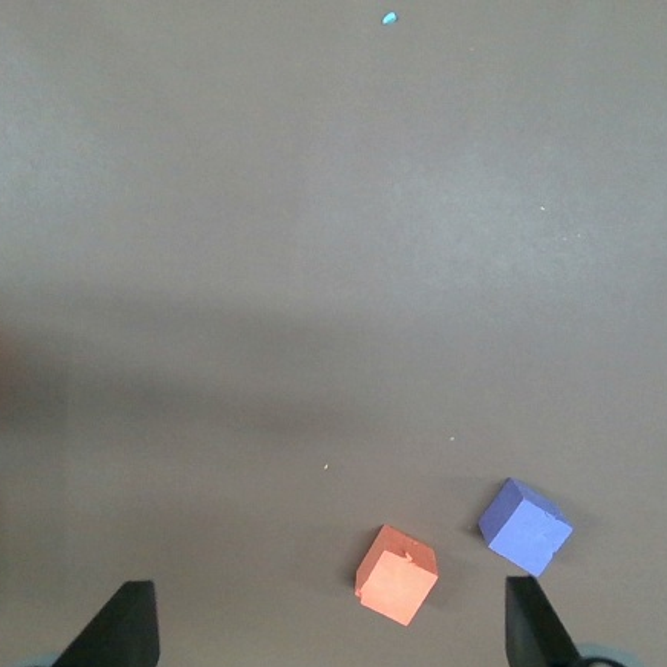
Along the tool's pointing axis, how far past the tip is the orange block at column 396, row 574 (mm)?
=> Estimated 380 mm.
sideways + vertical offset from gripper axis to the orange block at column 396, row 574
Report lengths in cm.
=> Go 3.8 cm to the right and 18.1 cm down.
